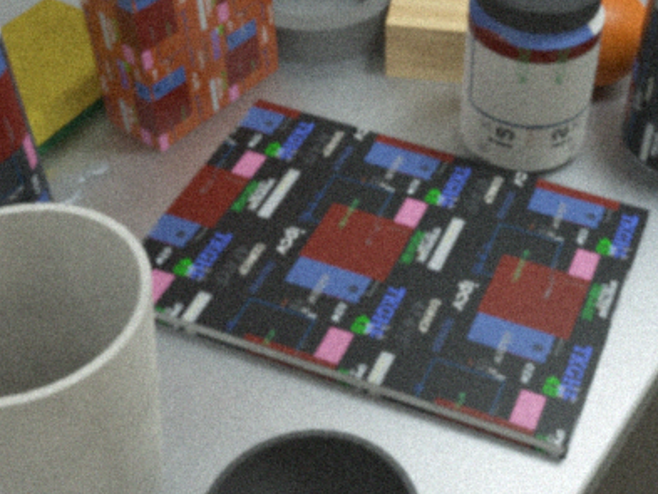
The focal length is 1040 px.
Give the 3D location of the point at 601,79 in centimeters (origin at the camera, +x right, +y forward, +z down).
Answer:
(15.2, 56.9, -9.4)

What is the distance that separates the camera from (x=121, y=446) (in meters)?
0.366

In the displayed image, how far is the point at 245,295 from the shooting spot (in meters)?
0.479

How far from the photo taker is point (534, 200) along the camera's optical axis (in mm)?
513

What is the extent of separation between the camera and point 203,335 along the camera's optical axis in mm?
475

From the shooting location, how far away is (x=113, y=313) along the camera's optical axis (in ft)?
1.304

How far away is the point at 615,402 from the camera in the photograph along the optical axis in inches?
17.33

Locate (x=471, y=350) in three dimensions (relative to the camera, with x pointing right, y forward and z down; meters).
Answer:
(0.062, 0.451, 0.045)

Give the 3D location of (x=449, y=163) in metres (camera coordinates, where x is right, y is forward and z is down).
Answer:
(0.062, 0.534, -0.043)

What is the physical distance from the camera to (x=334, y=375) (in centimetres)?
45.5

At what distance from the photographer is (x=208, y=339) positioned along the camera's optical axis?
47.4 cm

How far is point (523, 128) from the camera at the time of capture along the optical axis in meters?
0.513
